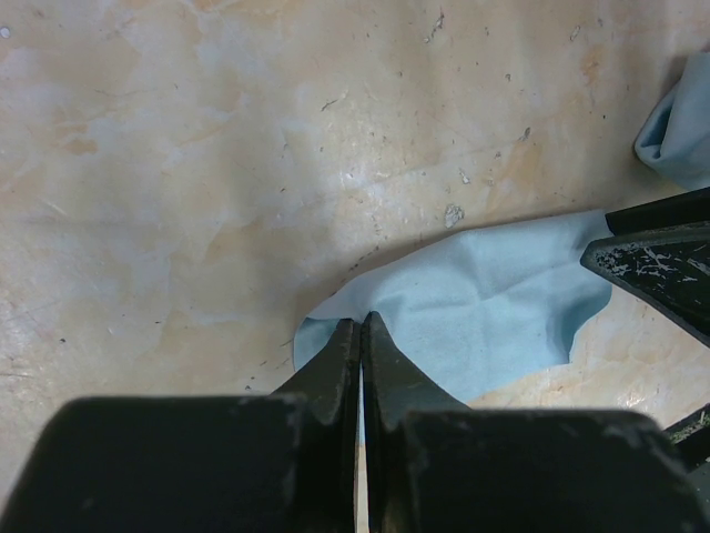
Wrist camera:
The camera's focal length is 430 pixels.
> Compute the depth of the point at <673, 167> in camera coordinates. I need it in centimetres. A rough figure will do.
about 18cm
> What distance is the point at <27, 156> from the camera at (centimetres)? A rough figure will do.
about 11cm
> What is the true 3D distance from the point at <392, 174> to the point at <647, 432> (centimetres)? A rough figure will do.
about 13cm
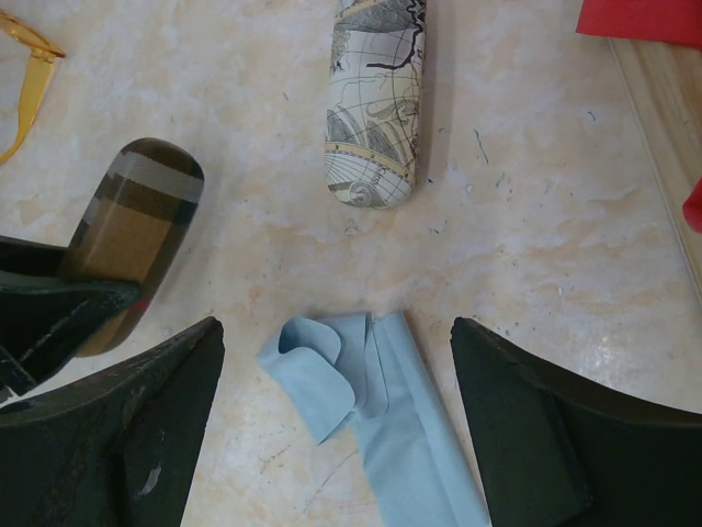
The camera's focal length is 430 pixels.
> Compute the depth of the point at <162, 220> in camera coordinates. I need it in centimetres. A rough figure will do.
about 28cm
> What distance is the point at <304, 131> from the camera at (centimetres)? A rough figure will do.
about 32cm
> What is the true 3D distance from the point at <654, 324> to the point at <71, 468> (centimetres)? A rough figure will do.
about 28cm
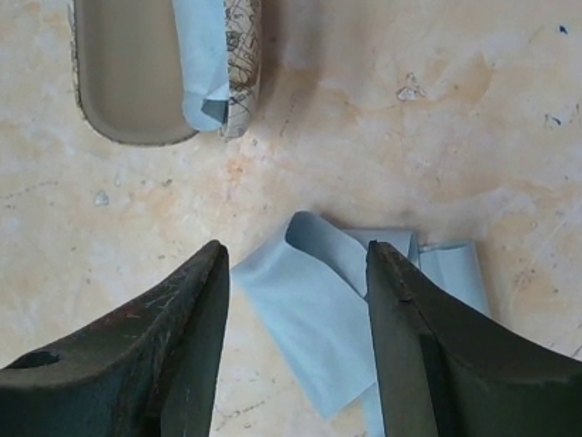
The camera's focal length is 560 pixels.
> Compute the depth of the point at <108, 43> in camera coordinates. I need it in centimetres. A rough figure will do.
about 24cm
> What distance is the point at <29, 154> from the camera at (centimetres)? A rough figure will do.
about 32cm
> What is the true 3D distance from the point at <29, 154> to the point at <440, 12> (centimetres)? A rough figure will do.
about 24cm
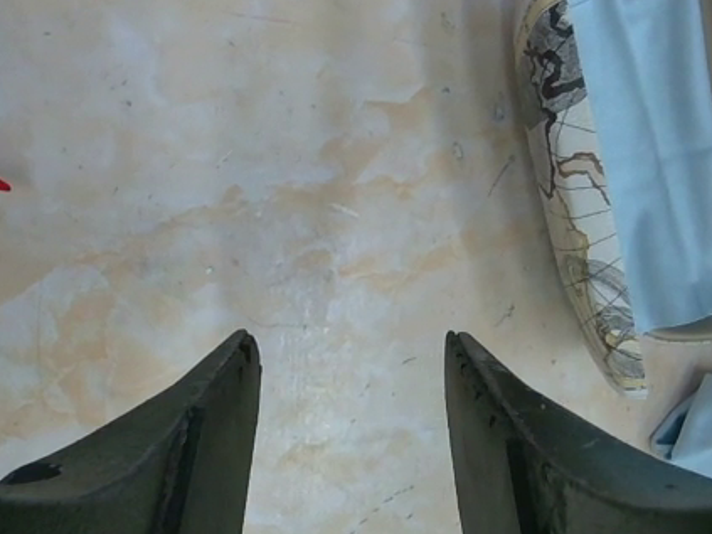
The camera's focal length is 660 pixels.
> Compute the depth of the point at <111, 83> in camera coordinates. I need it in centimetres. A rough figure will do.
about 19cm
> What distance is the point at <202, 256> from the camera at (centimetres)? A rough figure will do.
about 21cm
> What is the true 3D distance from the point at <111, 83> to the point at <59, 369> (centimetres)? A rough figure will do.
about 9cm
